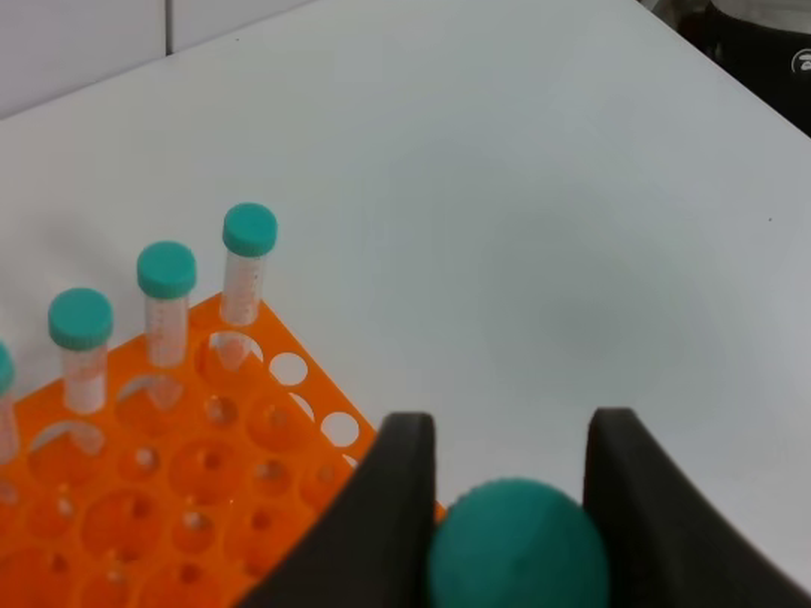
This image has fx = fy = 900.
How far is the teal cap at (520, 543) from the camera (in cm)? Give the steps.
Actual size: about 1.8 cm
Opposite edges: (433, 543), (601, 543)
Size in pixels = 601 - 433 = 168 px
Depth = focal length * actual size / size in pixels = 900 * 1.8 / 168 = 9.6 cm
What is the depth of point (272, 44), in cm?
52.0
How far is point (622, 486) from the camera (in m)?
0.100
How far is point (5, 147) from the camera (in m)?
0.427
